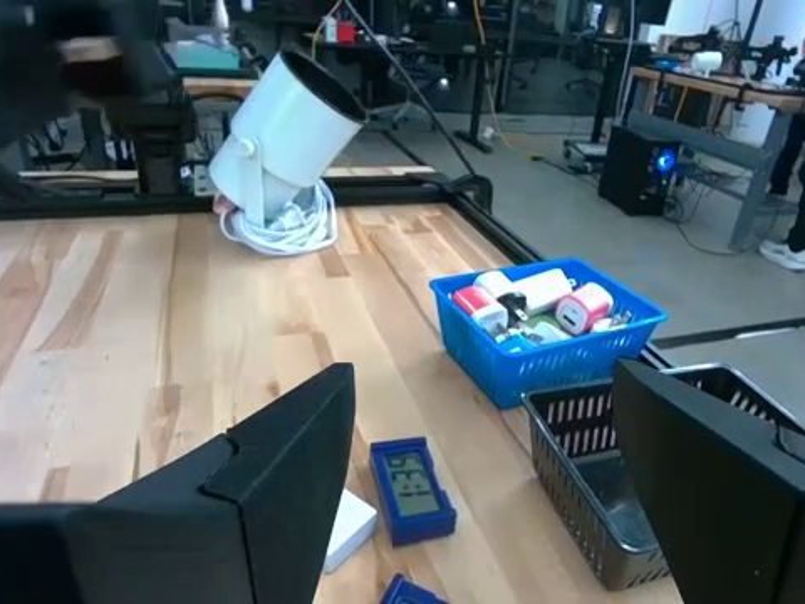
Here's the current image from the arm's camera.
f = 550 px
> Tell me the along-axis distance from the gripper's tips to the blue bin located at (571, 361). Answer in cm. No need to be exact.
25
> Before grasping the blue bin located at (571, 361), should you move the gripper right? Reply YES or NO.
YES
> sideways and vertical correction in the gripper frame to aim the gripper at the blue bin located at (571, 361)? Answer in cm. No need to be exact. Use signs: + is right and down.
(8, 12)
